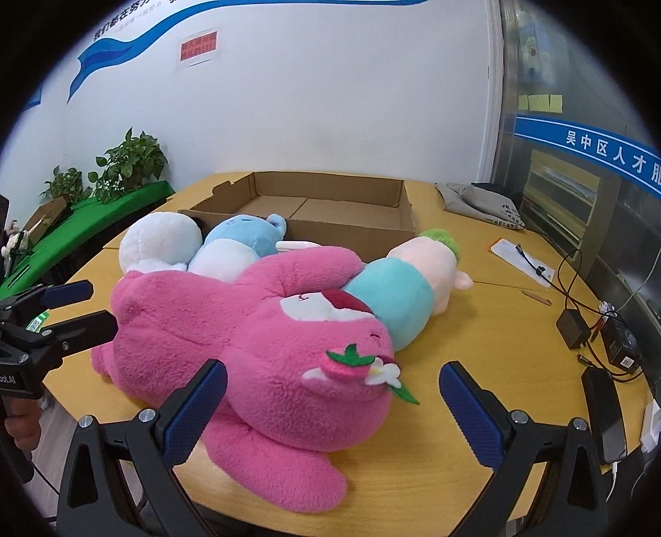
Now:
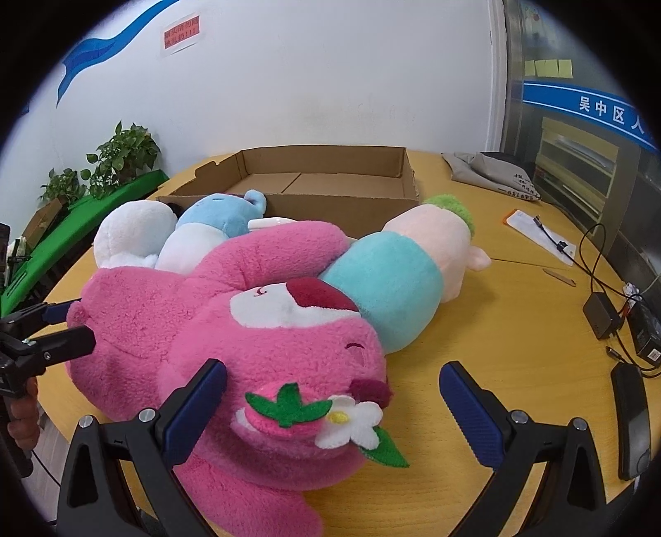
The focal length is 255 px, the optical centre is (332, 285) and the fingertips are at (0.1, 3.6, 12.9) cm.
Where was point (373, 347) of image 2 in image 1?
[386, 338]
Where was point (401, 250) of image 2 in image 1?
[403, 271]
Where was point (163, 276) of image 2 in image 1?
[211, 281]
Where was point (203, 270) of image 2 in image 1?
[251, 279]
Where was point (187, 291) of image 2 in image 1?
[241, 294]
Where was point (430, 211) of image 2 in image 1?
[425, 242]
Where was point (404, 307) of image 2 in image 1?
[405, 315]
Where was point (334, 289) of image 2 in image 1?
[356, 298]
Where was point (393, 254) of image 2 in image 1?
[397, 274]
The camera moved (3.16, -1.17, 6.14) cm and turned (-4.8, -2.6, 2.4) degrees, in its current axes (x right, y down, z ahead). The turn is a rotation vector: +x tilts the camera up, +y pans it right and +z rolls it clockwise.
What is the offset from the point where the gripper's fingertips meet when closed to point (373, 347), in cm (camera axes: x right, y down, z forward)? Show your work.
In image 1: (386, 338)
Lens distortion: small
Corrected for the turn = (386, 338) rotated by (4.8, 2.6, -2.4) degrees = (399, 314)
Parallax in y = 314 - 347 = -33 px
Pixels from centre = 314 - 285 = 29 px
Depth = (focal length · move down - pixels from centre · move ahead) / parallax = (255 · (-1.17) - 29 · 6.14) / (-33) = (-298.35 - 178.06) / (-33) = -476.41 / (-33) = 14.4 cm
Right of the camera = (x - centre x) · depth / focal length = (373 - 332) · 14.4 / 255 = 2.3 cm
Down from the camera = (y - centre y) · depth / focal length = (347 - 285) · 14.4 / 255 = 3.5 cm
Offset = (right, down, depth) - fingertips = (2.3, 3.5, 14.4) - (0.1, 3.6, 12.9) = (2.2, -0.1, 1.5) cm
Would the fingertips close on that exact spot? maybe
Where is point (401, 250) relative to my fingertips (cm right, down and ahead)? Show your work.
In image 1: (403, 271)
Lens distortion: too large to triangulate
Depth by eye ≈ 19.4 cm
Right of the camera ≈ 5.4 cm
Down from the camera ≈ -2.8 cm
Offset = (right, down, depth) - fingertips = (5.4, -2.8, 19.4) - (0.1, 3.6, 12.9) = (5.3, -6.4, 6.5) cm
Would the fingertips close on that exact spot? no
